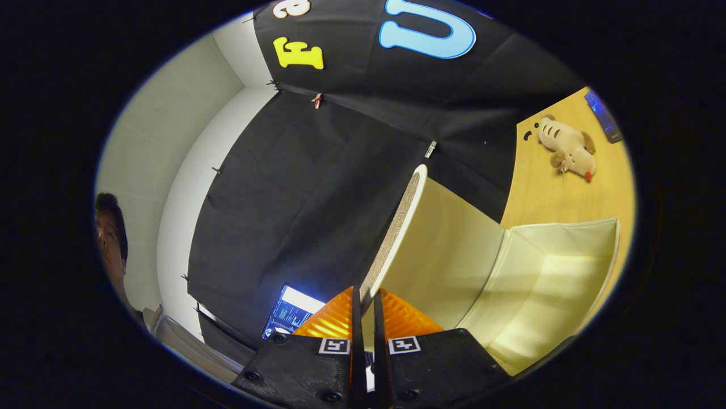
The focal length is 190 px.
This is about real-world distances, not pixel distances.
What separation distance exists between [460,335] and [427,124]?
0.928 meters

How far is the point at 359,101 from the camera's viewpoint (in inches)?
33.90

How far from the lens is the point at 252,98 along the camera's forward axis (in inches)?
40.95

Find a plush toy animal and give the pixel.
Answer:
(569,149)

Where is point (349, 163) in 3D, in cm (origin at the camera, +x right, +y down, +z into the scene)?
(-9.1, -26.5, 85.2)

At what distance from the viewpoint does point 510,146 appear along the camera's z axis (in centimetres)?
60.2

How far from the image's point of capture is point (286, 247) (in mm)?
832

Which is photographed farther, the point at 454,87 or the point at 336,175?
the point at 336,175

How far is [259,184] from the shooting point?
89.0 cm

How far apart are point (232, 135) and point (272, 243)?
100.8 cm

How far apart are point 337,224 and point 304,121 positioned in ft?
2.344

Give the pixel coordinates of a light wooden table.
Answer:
(545, 193)

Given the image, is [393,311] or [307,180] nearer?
[393,311]

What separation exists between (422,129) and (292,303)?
1085mm

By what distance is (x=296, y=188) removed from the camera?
864 mm

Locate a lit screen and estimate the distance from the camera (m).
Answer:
(289, 312), 0.622 m

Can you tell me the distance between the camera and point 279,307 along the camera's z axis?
62.6 centimetres

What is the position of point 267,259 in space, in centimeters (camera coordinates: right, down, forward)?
(-52.0, 27.9, 83.2)

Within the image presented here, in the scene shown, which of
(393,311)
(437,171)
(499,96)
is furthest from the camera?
(437,171)

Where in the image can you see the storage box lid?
[430,238]

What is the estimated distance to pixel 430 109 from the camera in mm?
700
